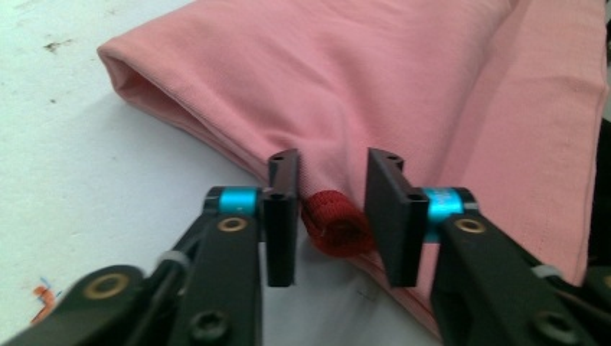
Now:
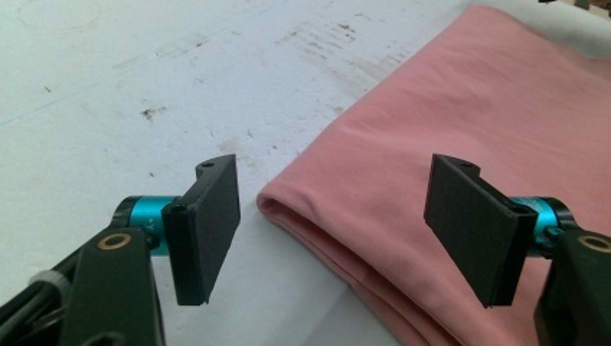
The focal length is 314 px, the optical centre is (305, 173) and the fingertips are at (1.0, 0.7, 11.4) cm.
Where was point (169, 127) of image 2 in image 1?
[74, 57]
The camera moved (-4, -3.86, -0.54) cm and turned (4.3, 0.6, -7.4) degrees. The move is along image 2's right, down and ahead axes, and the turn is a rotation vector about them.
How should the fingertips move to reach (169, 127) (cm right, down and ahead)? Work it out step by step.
Same point in image 1: (74, 57)
Lens distortion: small
With the camera's turn undone = (74, 57) rotated by (-4.3, -0.6, 7.4) degrees = (91, 54)
Shift in x = 91 - 169 = -78 px
Pixels from centre = 91 - 305 = -214 px
Depth = (focal length * move right - pixels from centre * move ahead) / shift = (314 * (-4) - (-214) * (-0.54)) / (-78) = (-1256 - 115.56) / (-78) = -1371.56 / (-78) = 17.6 cm
Right of the camera = (x - centre x) * depth / focal length = (169 - 305) * 17.6 / 314 = -7.6 cm
Down from the camera = (y - centre y) * depth / focal length = (127 - 173) * 17.6 / 314 = -2.6 cm
Offset = (right, down, depth) - fingertips = (-7.6, -2.6, 17.6) - (1.0, 0.7, 11.4) = (-8.6, -3.3, 6.2) cm
Would closing now pinch that exact spot? no
